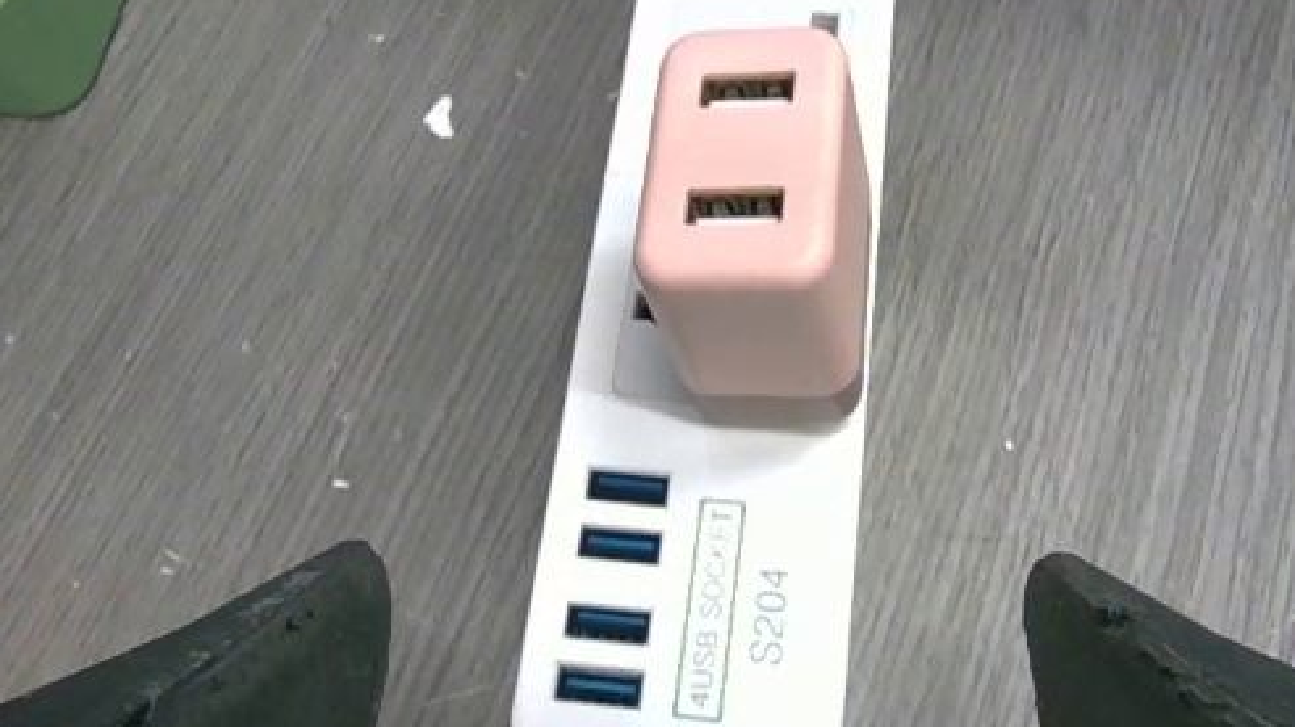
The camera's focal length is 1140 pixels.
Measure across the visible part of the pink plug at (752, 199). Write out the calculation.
True span ≈ 5.8 cm
Edges: (752, 32), (752, 421)
Span in the image = 421 - 32 = 389 px
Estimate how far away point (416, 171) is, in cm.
23.7
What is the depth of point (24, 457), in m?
0.216
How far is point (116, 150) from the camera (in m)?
0.241
